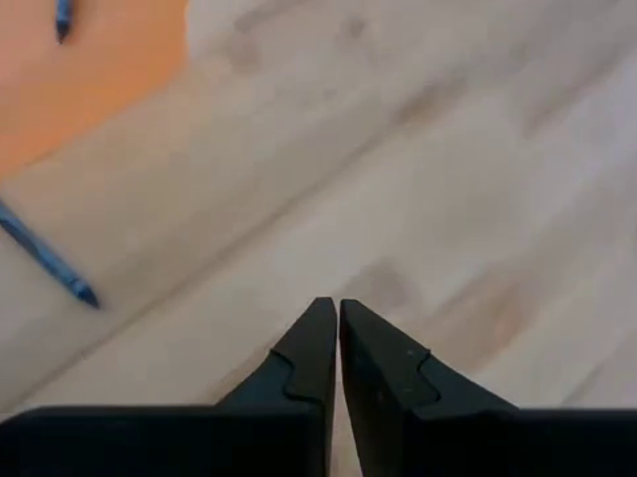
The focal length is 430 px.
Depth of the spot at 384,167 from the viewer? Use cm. 26.6 cm
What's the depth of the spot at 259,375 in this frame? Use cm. 6.6 cm
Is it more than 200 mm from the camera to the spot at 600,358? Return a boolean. True
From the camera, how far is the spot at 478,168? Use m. 0.275 m
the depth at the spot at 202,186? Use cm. 24.7 cm
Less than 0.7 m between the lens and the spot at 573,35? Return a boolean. True
